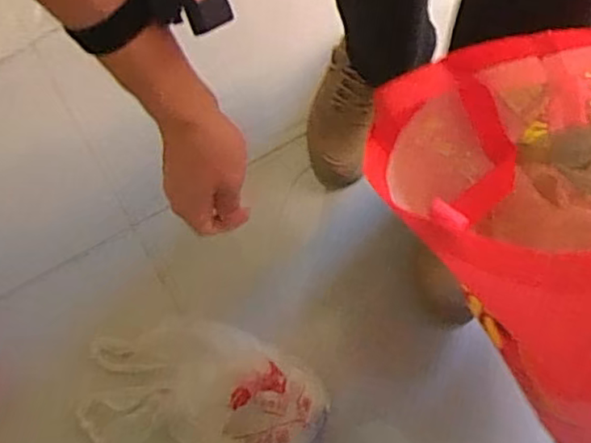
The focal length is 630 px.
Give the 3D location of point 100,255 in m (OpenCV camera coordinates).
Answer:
(-0.254, 0.044, 0.855)

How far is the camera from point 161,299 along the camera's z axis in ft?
2.693

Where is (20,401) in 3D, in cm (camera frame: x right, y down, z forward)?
(-32.4, 21.3, 78.6)

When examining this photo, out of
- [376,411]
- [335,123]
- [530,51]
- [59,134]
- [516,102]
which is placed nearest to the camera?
[530,51]

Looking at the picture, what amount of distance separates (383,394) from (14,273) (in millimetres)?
498

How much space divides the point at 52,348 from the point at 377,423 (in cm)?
40.6

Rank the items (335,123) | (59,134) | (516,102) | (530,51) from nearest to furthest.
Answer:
(530,51), (516,102), (335,123), (59,134)

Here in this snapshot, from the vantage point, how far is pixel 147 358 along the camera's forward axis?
2.588 ft

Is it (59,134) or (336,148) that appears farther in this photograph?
(59,134)

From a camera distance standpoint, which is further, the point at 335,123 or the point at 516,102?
the point at 335,123

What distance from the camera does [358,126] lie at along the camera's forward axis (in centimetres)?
83.3

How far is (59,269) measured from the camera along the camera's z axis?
85.3cm

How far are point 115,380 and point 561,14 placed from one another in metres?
0.627

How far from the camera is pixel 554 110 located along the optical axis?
51.0 cm

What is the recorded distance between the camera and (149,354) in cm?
79.2

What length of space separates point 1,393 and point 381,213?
20.23 inches

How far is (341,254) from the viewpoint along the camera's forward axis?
80.8cm

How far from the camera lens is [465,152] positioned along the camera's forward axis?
49.4 centimetres

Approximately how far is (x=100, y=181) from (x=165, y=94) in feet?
1.643

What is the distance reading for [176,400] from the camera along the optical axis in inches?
28.69

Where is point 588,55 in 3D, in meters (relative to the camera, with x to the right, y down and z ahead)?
(0.202, -0.115, 0.416)

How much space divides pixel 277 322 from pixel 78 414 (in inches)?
10.00
